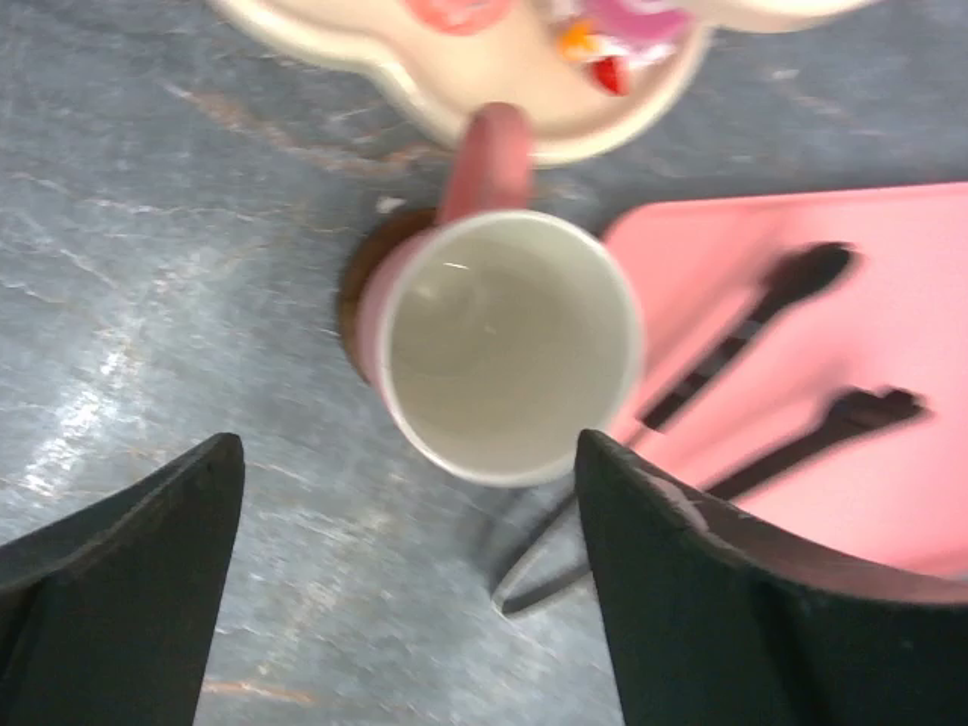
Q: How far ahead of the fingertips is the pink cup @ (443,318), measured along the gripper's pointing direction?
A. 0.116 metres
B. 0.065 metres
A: A. 0.116 metres
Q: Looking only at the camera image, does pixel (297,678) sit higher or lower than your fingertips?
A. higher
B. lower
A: B. lower
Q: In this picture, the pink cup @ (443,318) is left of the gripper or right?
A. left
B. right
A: B. right
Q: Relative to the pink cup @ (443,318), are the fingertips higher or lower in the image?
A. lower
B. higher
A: A. lower
